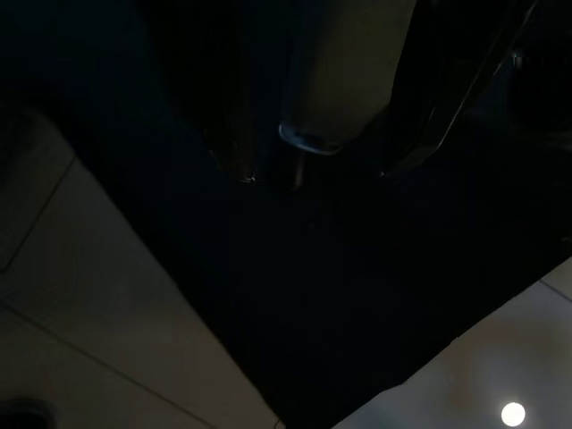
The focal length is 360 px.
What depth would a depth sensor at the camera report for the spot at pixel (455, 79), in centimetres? It's about 6.8 cm away.
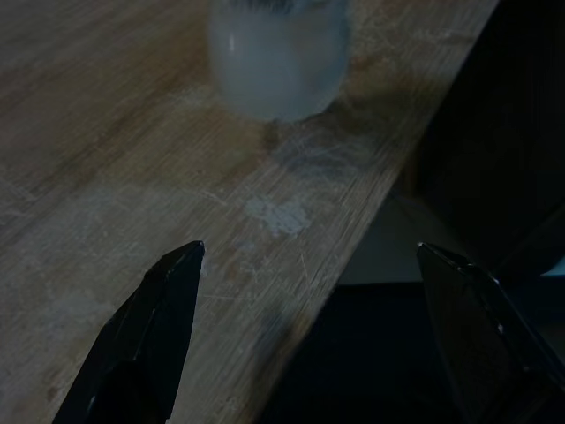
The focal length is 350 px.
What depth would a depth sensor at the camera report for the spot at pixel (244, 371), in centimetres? It's about 14.4 cm away.
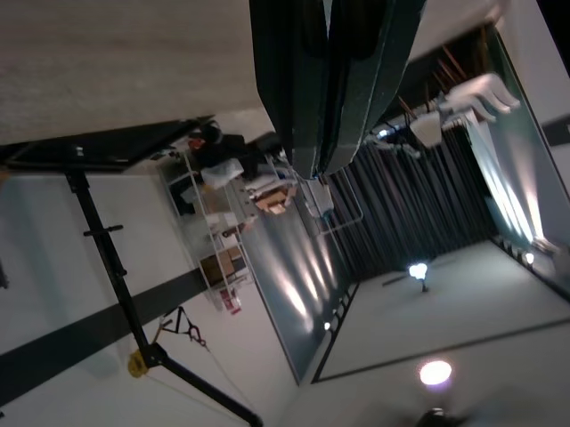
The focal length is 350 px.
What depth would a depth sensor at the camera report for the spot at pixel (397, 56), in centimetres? It's about 6.6 cm away.
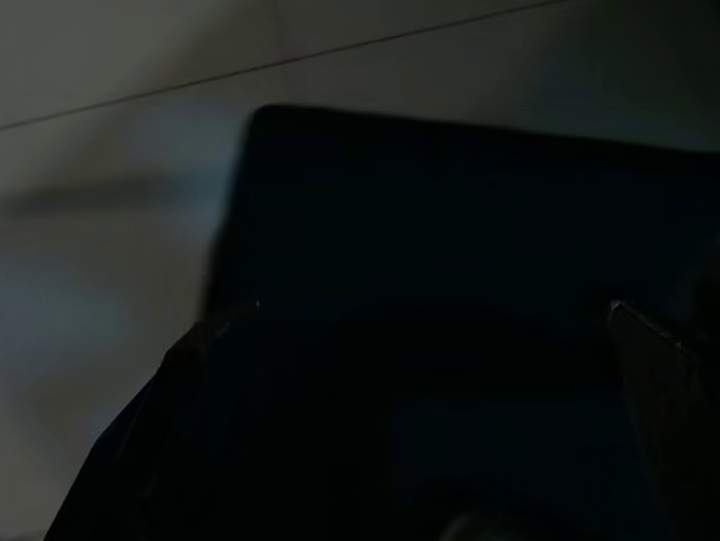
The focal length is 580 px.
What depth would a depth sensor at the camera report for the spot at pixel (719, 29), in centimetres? It's about 90.0 cm away.
